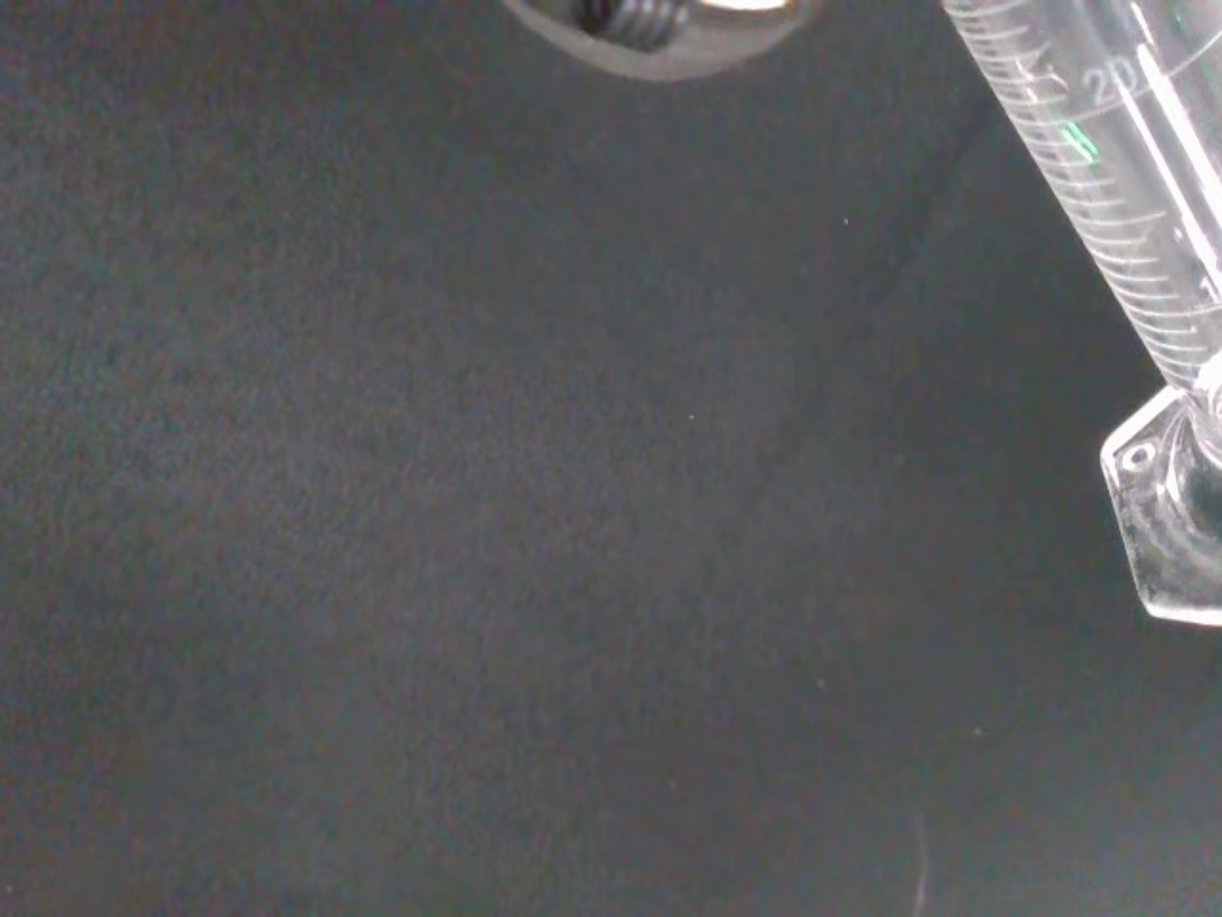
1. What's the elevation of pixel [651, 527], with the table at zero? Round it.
0 centimeters.
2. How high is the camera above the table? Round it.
26 centimeters.
